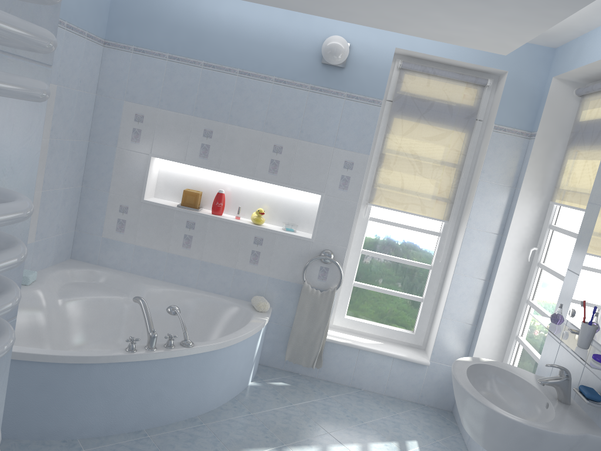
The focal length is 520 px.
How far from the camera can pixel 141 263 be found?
12.6 feet

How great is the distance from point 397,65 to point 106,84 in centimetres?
206

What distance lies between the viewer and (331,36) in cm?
350

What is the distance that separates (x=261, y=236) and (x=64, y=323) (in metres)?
1.40

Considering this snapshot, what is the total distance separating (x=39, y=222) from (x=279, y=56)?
6.28 ft

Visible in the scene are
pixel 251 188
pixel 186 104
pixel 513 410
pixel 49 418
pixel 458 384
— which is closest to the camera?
pixel 458 384

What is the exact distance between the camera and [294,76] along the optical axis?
3.56 m

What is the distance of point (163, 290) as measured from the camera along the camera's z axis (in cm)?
369

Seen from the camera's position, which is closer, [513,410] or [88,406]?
[513,410]

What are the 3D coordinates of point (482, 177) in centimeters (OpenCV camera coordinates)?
(124, -33, 354)

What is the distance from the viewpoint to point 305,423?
318 centimetres

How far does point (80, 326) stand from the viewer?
3397mm

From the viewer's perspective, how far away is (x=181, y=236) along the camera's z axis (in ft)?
12.4

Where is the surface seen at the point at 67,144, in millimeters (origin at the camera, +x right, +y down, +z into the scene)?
(-1551, -542, 3469)

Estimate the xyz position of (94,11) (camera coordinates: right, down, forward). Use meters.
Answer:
(-1.35, -1.41, 3.43)

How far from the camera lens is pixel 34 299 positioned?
3.13 m

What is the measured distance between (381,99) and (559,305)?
1.74 meters

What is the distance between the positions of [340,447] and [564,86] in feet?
8.63

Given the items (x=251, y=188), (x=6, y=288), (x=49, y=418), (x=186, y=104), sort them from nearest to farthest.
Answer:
1. (x=6, y=288)
2. (x=49, y=418)
3. (x=186, y=104)
4. (x=251, y=188)

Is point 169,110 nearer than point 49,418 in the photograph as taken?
No

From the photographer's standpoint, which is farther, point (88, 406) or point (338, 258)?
point (338, 258)

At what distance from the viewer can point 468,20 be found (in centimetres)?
255

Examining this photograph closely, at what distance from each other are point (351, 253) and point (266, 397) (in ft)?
3.92
